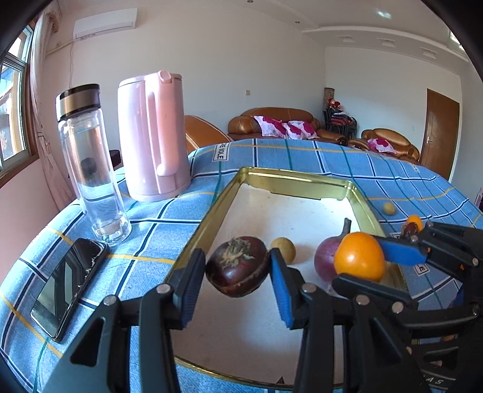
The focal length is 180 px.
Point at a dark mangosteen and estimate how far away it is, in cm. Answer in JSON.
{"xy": [237, 266], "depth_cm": 10.3}
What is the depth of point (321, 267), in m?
0.149
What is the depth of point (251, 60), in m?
2.273
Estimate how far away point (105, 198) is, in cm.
19.6
